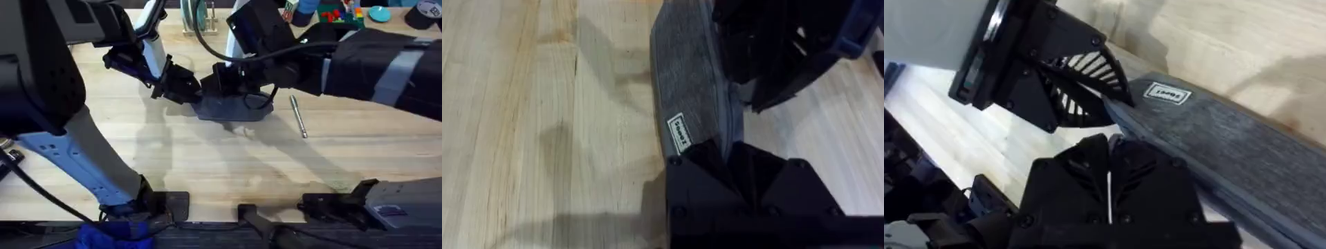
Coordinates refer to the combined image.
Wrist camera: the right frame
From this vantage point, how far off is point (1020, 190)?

Approximately 428 millimeters

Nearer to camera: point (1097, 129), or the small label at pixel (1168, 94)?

The small label at pixel (1168, 94)

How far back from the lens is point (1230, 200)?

Approximately 179 millimeters

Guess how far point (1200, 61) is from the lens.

Approximately 265 millimeters

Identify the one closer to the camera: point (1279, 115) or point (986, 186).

Point (1279, 115)

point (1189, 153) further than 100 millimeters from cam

Yes

